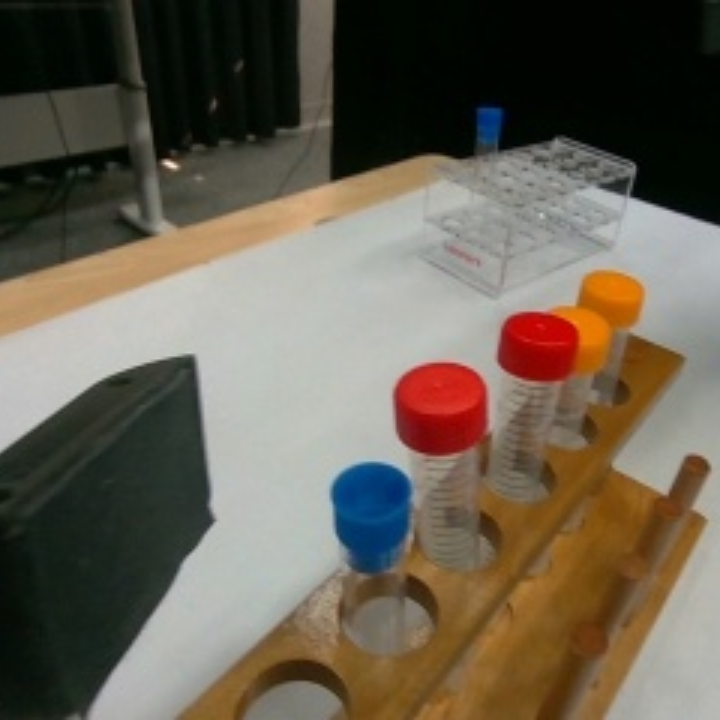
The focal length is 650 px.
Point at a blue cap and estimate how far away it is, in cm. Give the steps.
Position in the image: (373, 487)
Endpoints: (370, 463), (370, 571)
Size in pixels = 571 - 463 = 108 px
Real size: about 2.2 cm
Depth = focal length * real size / size in pixels = 650 * 2.2 / 108 = 13.2 cm
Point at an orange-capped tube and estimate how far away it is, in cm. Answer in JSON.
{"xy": [610, 292], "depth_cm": 21.0}
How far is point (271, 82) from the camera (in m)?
2.494
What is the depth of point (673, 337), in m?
0.444
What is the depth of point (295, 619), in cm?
14.6
